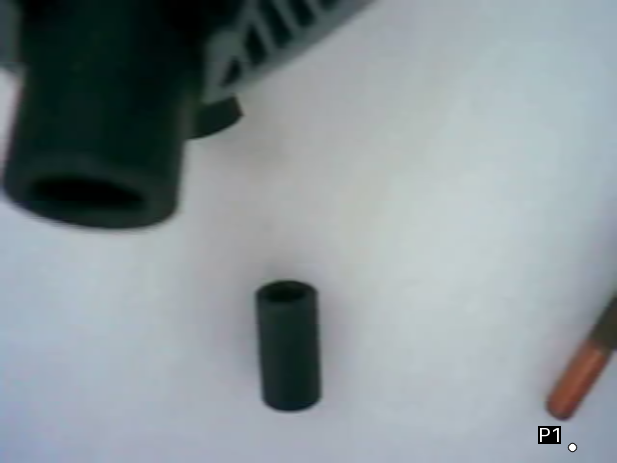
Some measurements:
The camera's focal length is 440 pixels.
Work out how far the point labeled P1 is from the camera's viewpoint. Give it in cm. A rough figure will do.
22
